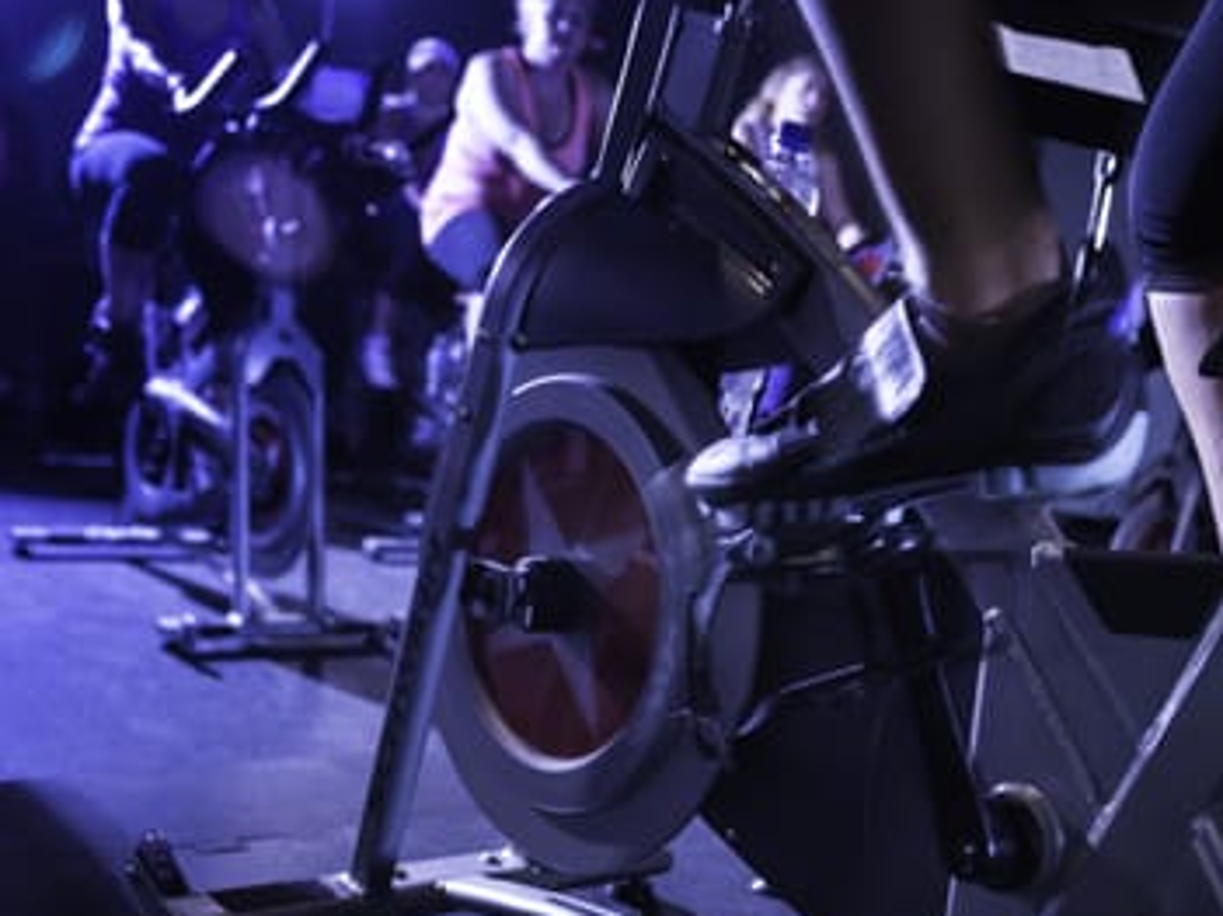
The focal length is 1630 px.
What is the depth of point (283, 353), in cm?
335.0
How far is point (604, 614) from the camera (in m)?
1.902
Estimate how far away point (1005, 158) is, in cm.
143.8
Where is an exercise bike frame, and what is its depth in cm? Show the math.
Pixel: (221, 430)
Opposite edges: (228, 653), (235, 60)
Apparent size = sqrt((235 - 228)^2 + (653 - 60)^2) = 593 px
Actual size ≈ 122.4 cm
Distance from the camera = focal length * actual size / apparent size = 1630 * 122.4 / 593 = 336.4 cm
